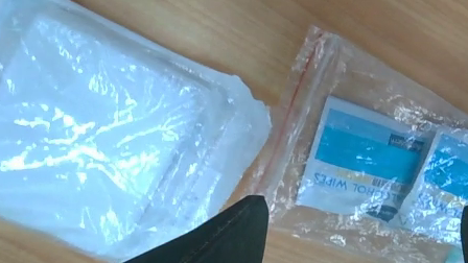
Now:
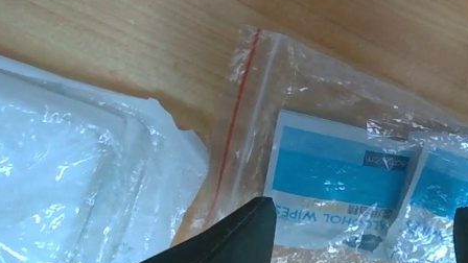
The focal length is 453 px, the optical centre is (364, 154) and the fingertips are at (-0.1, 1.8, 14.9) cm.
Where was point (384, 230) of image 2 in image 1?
[400, 202]
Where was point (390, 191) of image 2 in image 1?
[406, 169]
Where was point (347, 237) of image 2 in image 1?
[369, 206]
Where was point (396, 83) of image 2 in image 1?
[419, 82]
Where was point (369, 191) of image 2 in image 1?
[390, 167]
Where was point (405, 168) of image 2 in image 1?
[420, 151]
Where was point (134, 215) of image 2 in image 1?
[204, 170]
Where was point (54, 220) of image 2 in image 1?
[150, 163]
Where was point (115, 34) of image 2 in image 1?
[215, 26]
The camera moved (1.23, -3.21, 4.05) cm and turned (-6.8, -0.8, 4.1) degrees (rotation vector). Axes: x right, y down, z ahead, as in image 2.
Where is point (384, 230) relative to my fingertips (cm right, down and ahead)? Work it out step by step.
In image 1: (400, 202)
Lens distortion: small
Corrected for the turn = (400, 202) rotated by (6.8, 0.8, -4.1) degrees = (408, 145)
Disparity in y = 145 - 230 = -85 px
Pixels from centre = 145 - 154 = -9 px
Depth = (focal length · move down - pixels from centre · move ahead) / disparity = (453 · (-3.21) - (-9) · 4.05) / (-85) = (-1454.13 - (-36.45)) / (-85) = -1417.68 / (-85) = 16.7 cm
Right of the camera = (x - centre x) · depth / focal length = (384 - 364) · 16.7 / 453 = 0.7 cm
Down from the camera = (y - centre y) · depth / focal length = (230 - 154) · 16.7 / 453 = 2.8 cm
Offset = (right, down, depth) - fingertips = (0.7, 2.8, 16.7) - (-0.1, 1.8, 14.9) = (0.8, 1.0, 1.8) cm
Between the fingers? no
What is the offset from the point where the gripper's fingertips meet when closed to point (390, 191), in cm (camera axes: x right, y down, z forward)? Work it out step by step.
In image 1: (406, 169)
Lens distortion: small
Corrected for the turn = (406, 169) rotated by (6.8, 0.8, -4.1) degrees = (412, 112)
Disparity in y = 112 - 191 = -79 px
Pixels from centre = 112 - 154 = -42 px
Depth = (focal length · move down - pixels from centre · move ahead) / disparity = (453 · (-3.21) - (-42) · 4.05) / (-79) = (-1454.13 - (-170.1)) / (-79) = -1284.03 / (-79) = 16.3 cm
Right of the camera = (x - centre x) · depth / focal length = (390 - 364) · 16.3 / 453 = 0.9 cm
Down from the camera = (y - centre y) · depth / focal length = (191 - 154) · 16.3 / 453 = 1.3 cm
Offset = (right, down, depth) - fingertips = (0.9, 1.3, 16.3) - (-0.1, 1.8, 14.9) = (1.0, -0.5, 1.4) cm
Between the fingers? maybe
